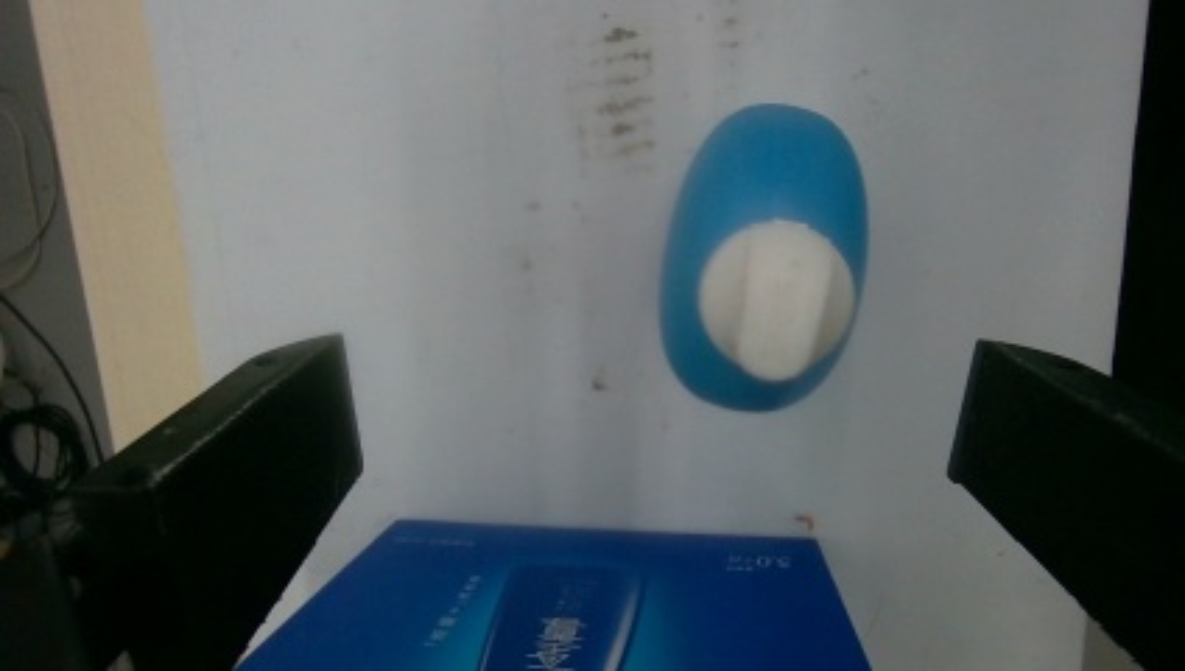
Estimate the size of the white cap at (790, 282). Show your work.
Actual size ~ 3.2 cm
Endpoints: (722, 350), (829, 244)
Apparent size = sqrt((829 - 722)**2 + (350 - 244)**2) = 151 px
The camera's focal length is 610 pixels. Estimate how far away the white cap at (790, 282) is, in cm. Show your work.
Distance from the camera = focal length * actual size / apparent size = 610 * 3.2 / 151 = 12.9 cm
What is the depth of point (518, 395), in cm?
34.3
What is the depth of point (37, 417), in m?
1.220
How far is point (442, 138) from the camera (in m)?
0.324
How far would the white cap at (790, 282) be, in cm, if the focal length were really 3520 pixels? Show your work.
Distance from the camera = focal length * actual size / apparent size = 3520 * 3.2 / 151 = 74.6 cm
